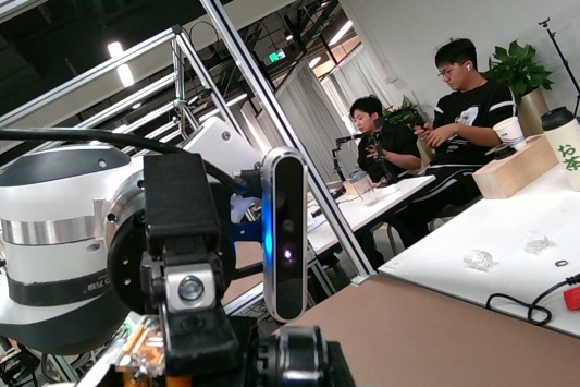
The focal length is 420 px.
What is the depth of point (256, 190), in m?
0.219
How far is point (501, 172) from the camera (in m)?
1.221
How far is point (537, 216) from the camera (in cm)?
101.0
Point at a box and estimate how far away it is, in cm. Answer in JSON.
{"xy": [507, 176], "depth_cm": 122.2}
